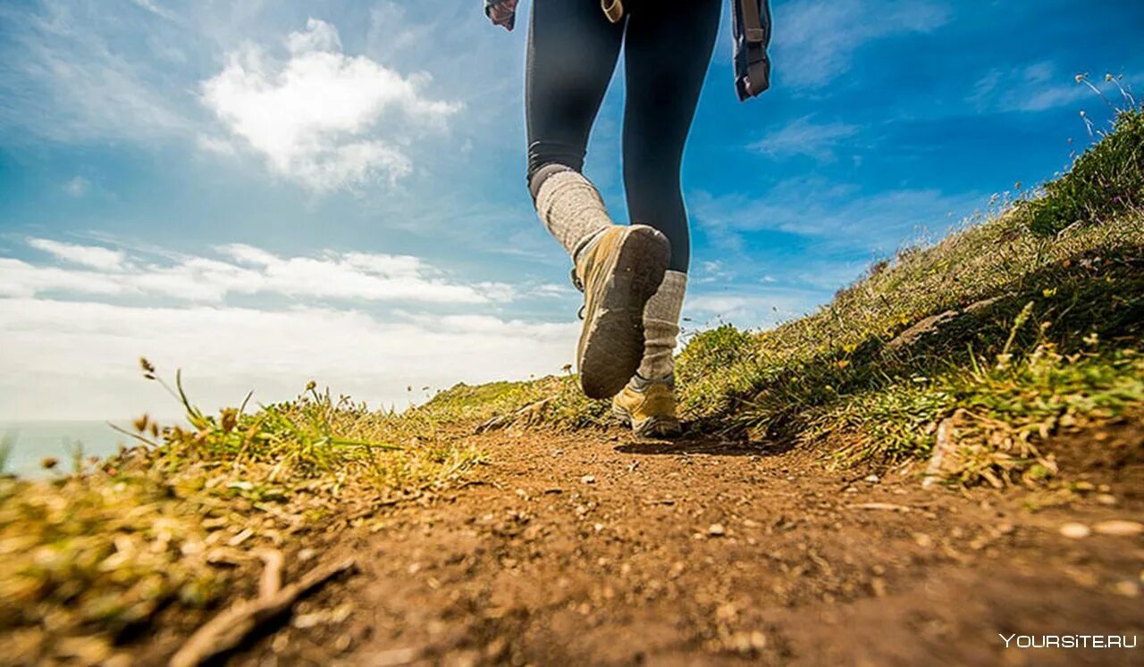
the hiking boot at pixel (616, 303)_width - 10 cm.
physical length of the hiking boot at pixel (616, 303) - 25 cm.
